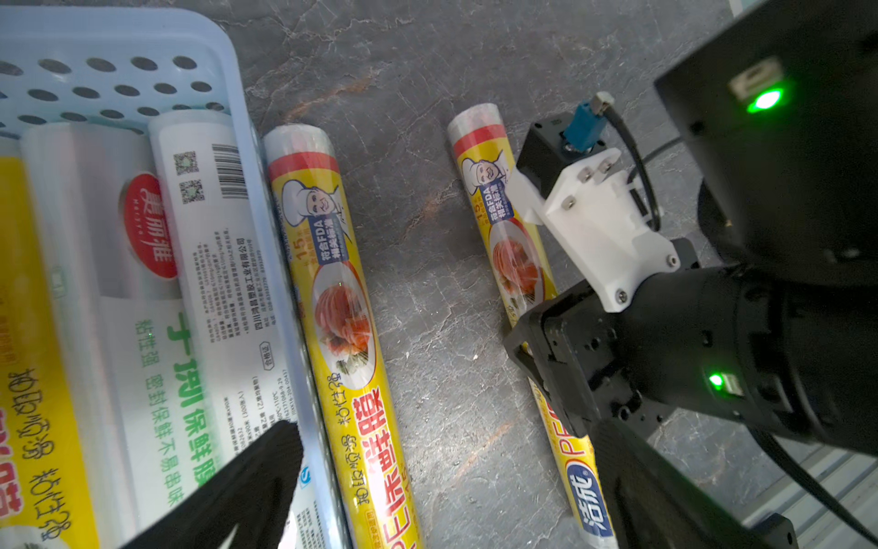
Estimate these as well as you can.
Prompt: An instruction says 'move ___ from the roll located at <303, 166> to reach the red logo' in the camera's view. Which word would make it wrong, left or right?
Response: Right

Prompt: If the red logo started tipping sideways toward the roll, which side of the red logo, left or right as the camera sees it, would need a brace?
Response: Right

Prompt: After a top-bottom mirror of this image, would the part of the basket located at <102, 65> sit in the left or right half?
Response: Left

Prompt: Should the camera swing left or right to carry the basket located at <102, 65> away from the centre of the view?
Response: Right

